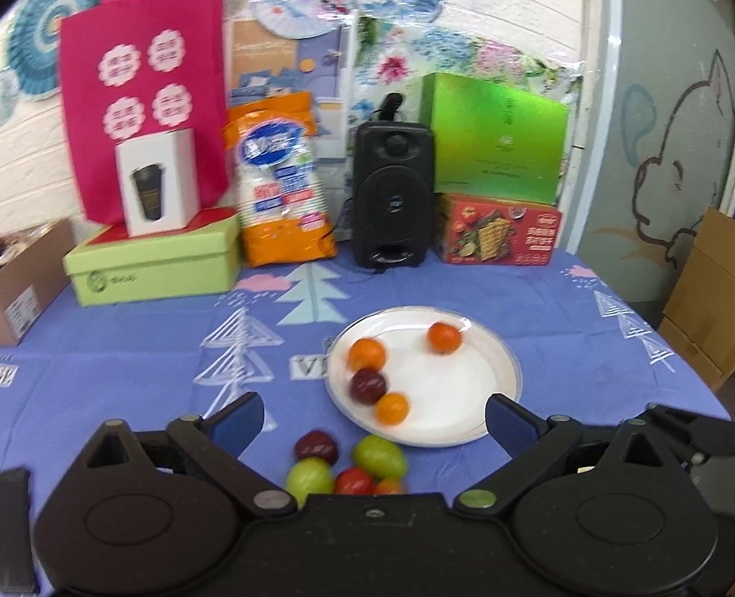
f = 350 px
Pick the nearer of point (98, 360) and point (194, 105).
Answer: point (98, 360)
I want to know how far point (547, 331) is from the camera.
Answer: 17.3 inches
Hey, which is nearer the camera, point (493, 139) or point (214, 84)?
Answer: point (214, 84)
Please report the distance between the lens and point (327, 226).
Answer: 21.2 inches
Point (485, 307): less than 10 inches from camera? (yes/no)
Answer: no
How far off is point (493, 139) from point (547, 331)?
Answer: 12.8 inches
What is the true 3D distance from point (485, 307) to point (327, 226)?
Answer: 10.6 inches
